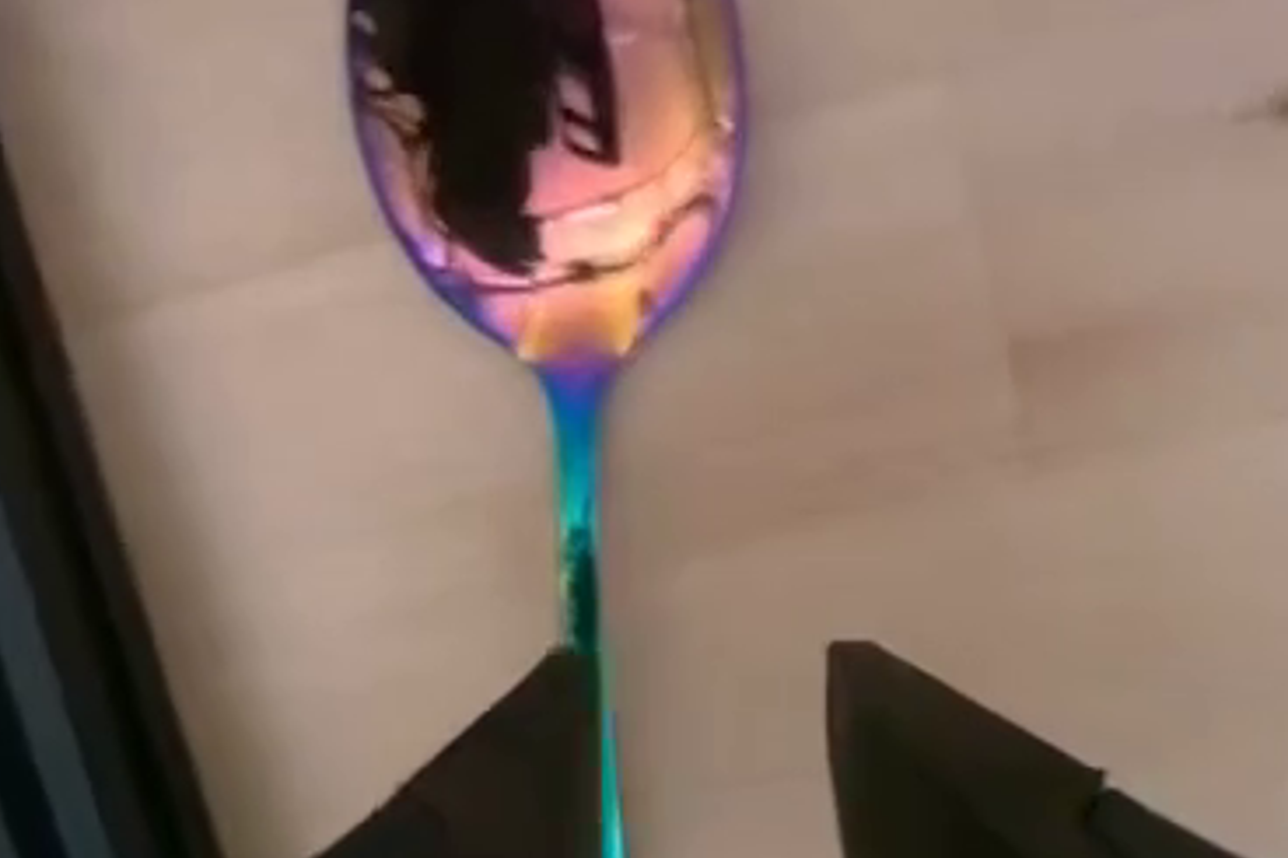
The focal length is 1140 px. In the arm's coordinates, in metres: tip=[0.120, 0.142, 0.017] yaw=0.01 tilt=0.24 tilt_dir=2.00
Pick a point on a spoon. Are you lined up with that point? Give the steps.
Spoon: pixel (544, 47)
Spot straight below the gripper: (719, 636)
Gap right in the picture ≈ -0.019 m
Gap up in the picture ≈ 0.067 m
Picture right, in the arm's axes = (cos(yaw), sin(yaw)) = (cos(0.01), sin(0.01)) = (1.000, 0.010)
Picture up, in the arm's axes = (-sin(yaw), cos(yaw)) = (-0.010, 1.000)
Move = gap right × picture right + gap up × picture up = -0.019 × (1.000, 0.010) + 0.067 × (-0.010, 1.000) = (-0.020, 0.067) m
Target = tip + move = (0.120, 0.142) + (-0.020, 0.067) = (0.100, 0.209) m
Distance to move = √((-0.020)² + 0.067²) = 0.070 m
Lined up (within 0.02 m)? 0.070 ≥ 0.02, so no
